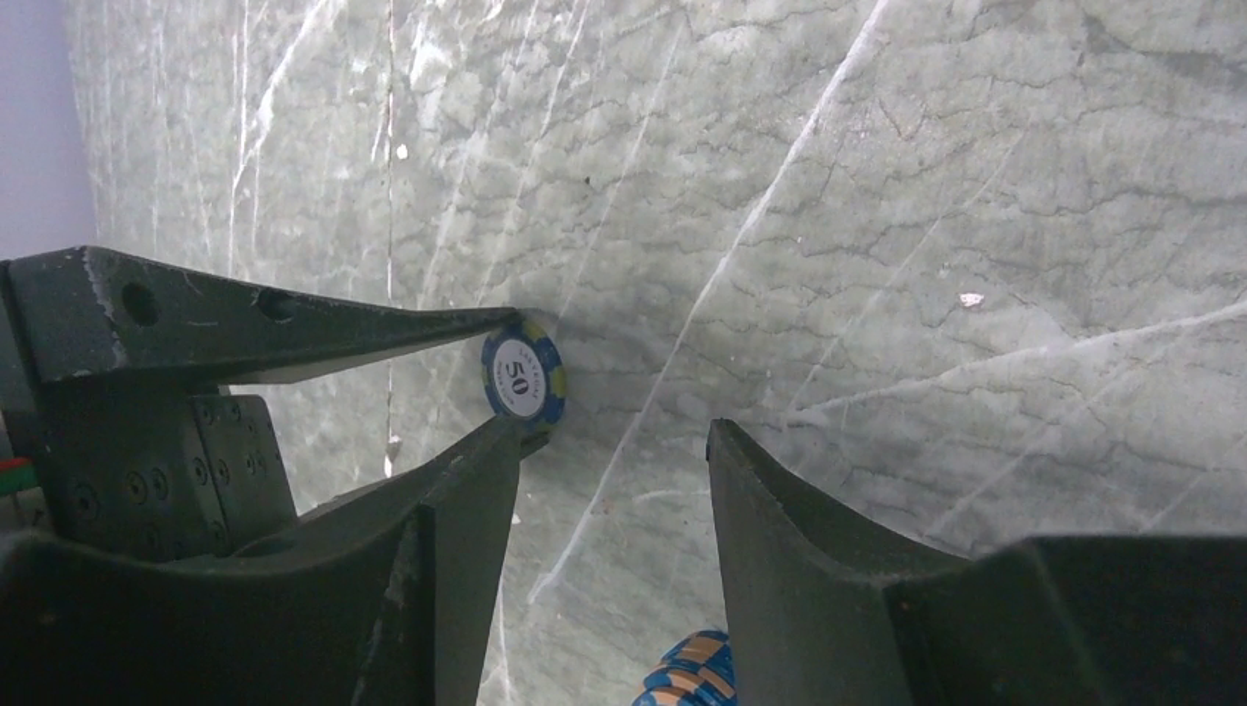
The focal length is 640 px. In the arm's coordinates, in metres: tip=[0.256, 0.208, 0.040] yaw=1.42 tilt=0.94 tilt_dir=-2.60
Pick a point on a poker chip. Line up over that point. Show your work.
Poker chip: pixel (521, 364)
Going straight down, the gripper lands at: (690, 402)
Offset right in the image ~ -0.066 m
Offset up in the image ~ 0.002 m
Image right, in the arm's axes = (cos(yaw), sin(yaw)) = (cos(1.42), sin(1.42)) = (0.150, 0.989)
Image up, in the arm's axes = (-sin(yaw), cos(yaw)) = (-0.989, 0.150)
Move = offset right * image right + offset up * image up = -0.066 * (0.150, 0.989) + 0.002 * (-0.989, 0.150) = (-0.012, -0.065) m
Goal = tip + move = (0.256, 0.208) + (-0.012, -0.065) = (0.244, 0.143) m
Length of the move = sqrt((-0.012)**2 + (-0.065)**2) = 0.066 m
Lined up to begin with (within 0.02 m)? 0.066 >= 0.02, so no
